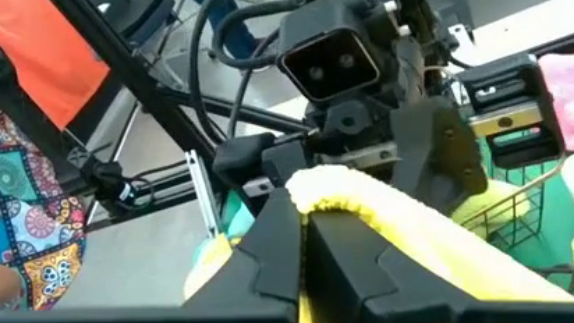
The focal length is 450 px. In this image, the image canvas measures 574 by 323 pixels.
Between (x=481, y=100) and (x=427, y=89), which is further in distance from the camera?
(x=427, y=89)

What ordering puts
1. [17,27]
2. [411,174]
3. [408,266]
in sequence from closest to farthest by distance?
[408,266] → [411,174] → [17,27]

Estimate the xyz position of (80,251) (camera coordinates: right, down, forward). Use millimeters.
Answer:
(-1160, 502, 2458)

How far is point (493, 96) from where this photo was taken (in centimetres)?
22.6

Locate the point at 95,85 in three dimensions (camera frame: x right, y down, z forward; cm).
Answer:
(-137.4, -54.4, 310.0)

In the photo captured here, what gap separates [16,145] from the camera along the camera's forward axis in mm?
2368

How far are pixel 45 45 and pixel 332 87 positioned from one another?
10.228ft

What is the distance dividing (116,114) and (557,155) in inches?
128.74

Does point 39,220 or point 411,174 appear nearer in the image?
point 411,174

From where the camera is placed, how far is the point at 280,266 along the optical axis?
0.223 feet

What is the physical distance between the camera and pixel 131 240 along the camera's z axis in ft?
7.57

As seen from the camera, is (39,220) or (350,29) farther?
(39,220)

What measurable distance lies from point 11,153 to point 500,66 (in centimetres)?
263.5

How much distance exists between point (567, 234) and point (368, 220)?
18.49 inches

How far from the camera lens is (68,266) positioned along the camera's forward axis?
236.0 centimetres

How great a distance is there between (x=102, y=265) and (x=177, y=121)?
6.129ft

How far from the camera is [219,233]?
27.03 inches

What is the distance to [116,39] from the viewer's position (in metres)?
0.60

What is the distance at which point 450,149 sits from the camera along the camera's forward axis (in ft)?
0.73

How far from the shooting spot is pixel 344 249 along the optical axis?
0.242 ft

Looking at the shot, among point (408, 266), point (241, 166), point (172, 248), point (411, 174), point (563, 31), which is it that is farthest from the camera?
point (172, 248)

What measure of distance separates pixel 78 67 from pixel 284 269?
332.9 centimetres

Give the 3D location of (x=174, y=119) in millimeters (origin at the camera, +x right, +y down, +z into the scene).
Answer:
(-175, -66, 686)
